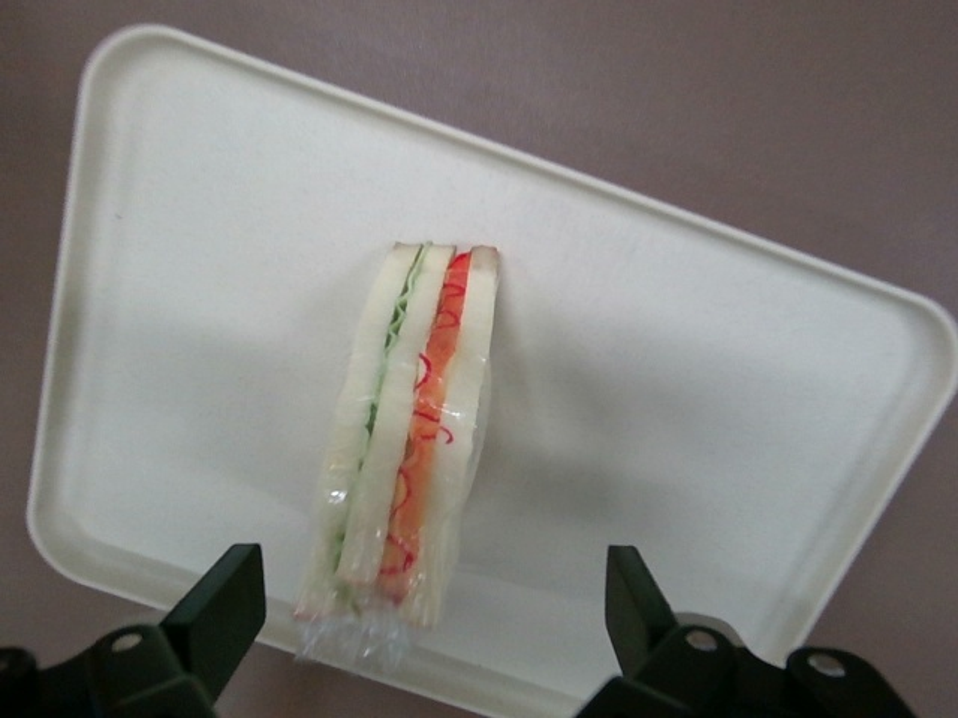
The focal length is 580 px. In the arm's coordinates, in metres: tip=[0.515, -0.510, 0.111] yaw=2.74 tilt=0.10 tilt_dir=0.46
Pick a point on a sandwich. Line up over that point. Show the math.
Sandwich: pixel (407, 436)
Spot straight below the gripper: (454, 491)
Offset right in the image ≈ -0.016 m
Offset up in the image ≈ 0.019 m
Image right, in the arm's axes = (cos(yaw), sin(yaw)) = (cos(2.74), sin(2.74)) = (-0.920, 0.391)
Image up, in the arm's axes = (-sin(yaw), cos(yaw)) = (-0.391, -0.920)
Move = offset right × image right + offset up × image up = -0.016 × (-0.920, 0.391) + 0.019 × (-0.391, -0.920) = (0.007, -0.024) m
Target = tip + move = (0.515, -0.510) + (0.007, -0.024) = (0.522, -0.534) m
Distance to move = √(0.007² + (-0.024)²) = 0.025 m
Already lined up (within 0.02 m)? 0.025 ≥ 0.02, so no
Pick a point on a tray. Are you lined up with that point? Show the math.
Tray: pixel (672, 391)
Spot straight below the gripper: (454, 491)
Offset right in the image ≈ 0.090 m
Offset up in the image ≈ 0.015 m
Image right, in the arm's axes = (cos(yaw), sin(yaw)) = (cos(2.74), sin(2.74)) = (-0.920, 0.391)
Image up, in the arm's axes = (-sin(yaw), cos(yaw)) = (-0.391, -0.920)
Move = offset right × image right + offset up × image up = 0.090 × (-0.920, 0.391) + 0.015 × (-0.391, -0.920) = (-0.089, 0.021) m
Target = tip + move = (0.515, -0.510) + (-0.089, 0.021) = (0.426, -0.489) m
Distance to move = √((-0.089)² + 0.021²) = 0.091 m
Lined up (within 0.02 m)? 0.091 ≥ 0.02, so no
